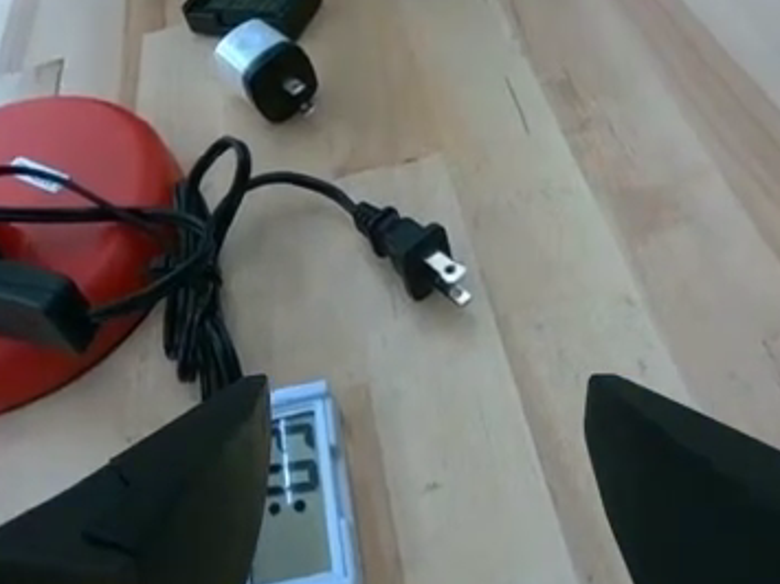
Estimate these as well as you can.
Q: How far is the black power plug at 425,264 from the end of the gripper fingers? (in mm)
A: About 120 mm.
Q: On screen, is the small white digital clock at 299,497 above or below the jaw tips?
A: In the image, the small white digital clock at 299,497 is below the jaw tips.
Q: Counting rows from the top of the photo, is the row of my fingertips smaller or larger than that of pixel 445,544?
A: The row number is smaller for the fingertips.
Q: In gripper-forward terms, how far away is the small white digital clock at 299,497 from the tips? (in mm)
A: About 65 mm, forward only.
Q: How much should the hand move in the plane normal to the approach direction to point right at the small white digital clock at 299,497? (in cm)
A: It's 2.9 cm to the left and 6.7 cm down.
